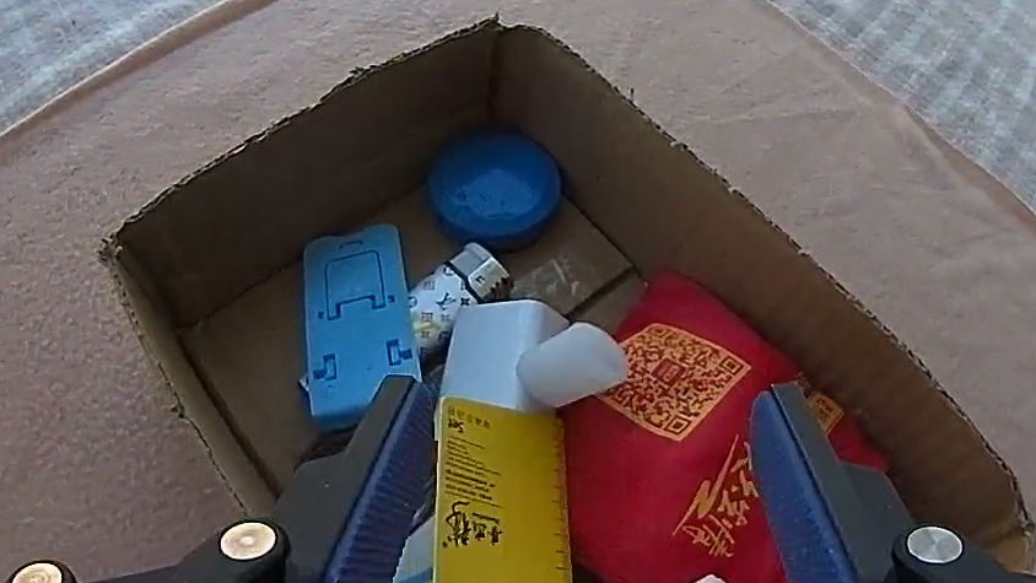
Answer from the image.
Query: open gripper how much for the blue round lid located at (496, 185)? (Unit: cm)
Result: 4.9 centimetres
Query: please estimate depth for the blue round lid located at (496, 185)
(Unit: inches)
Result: 11.0 inches
